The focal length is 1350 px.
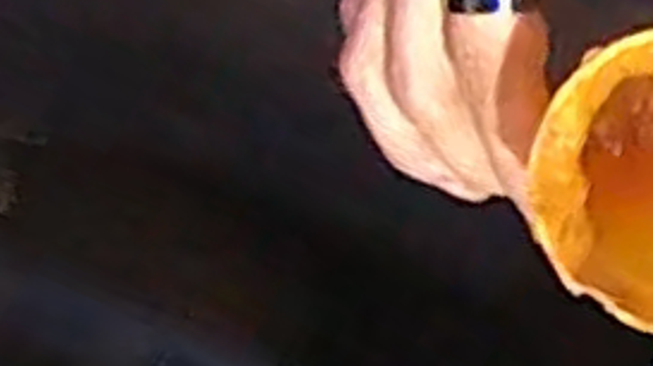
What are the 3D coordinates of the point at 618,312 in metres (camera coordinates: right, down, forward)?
(0.059, 0.026, 0.270)

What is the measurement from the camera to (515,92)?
0.973ft

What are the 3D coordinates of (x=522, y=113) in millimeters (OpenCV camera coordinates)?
(44, -15, 297)

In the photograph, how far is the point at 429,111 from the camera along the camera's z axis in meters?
0.318

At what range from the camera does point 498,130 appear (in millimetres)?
298

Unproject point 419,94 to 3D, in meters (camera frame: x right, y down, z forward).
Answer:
(0.022, -0.021, 0.318)

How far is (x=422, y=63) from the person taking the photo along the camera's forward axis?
12.38 inches

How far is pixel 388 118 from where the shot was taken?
0.330 metres

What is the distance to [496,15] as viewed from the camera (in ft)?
0.953

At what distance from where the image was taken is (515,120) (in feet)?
0.975

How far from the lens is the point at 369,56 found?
0.329 m

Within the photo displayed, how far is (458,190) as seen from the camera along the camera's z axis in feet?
1.109
